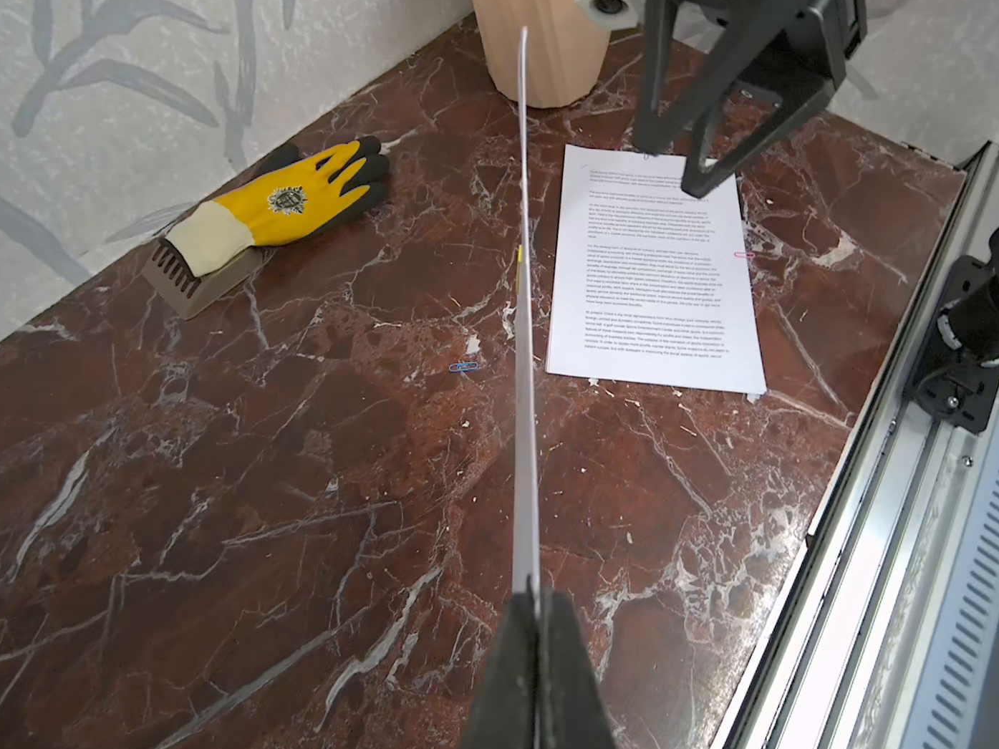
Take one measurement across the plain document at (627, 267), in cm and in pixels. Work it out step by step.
Real size ≈ 21.3 cm
Opposite edges: (555, 260), (749, 279)
Apparent size = sqrt((749 - 555)^2 + (279 - 260)^2) = 195 px
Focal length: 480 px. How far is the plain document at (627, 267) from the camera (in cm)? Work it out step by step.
Distance = focal length * real size / apparent size = 480 * 21.3 / 195 = 52.4 cm
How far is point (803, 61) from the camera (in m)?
0.236
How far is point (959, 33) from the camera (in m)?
0.571
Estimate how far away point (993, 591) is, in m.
0.391
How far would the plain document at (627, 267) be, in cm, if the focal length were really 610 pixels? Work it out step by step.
Distance = focal length * real size / apparent size = 610 * 21.3 / 195 = 66.6 cm
